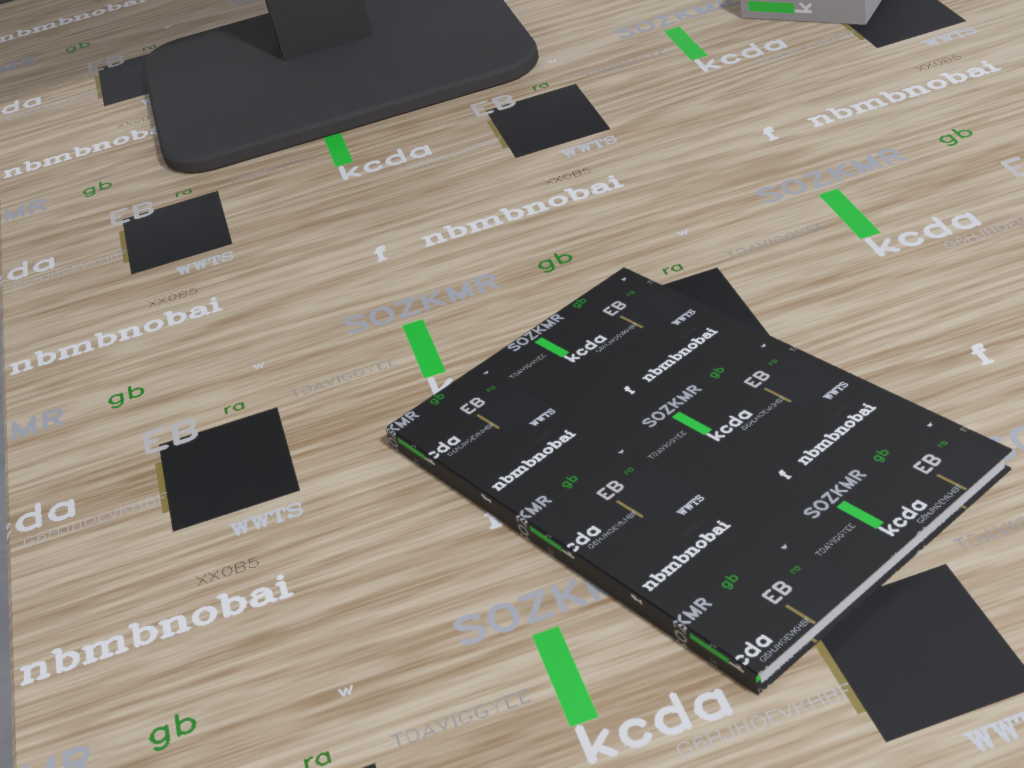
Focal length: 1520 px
camera range to the book at pixel (700,469):
56.2 cm
camera range to pixel (804,674):
49.3 cm
camera range to pixel (413,160):
80.3 cm
camera range to pixel (831,427):
56.8 cm
camera range to pixel (670,562):
52.8 cm
camera range to pixel (328,183):
79.9 cm
